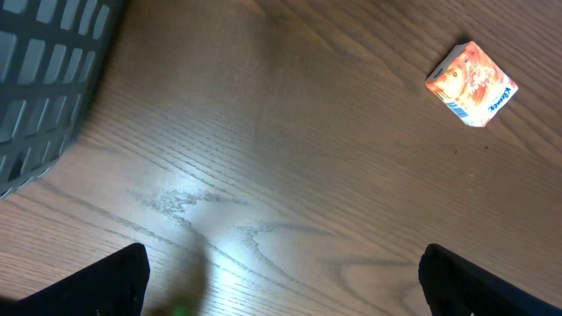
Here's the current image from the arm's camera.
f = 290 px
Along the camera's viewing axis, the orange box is 28 cm out.
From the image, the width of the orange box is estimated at 7 cm.
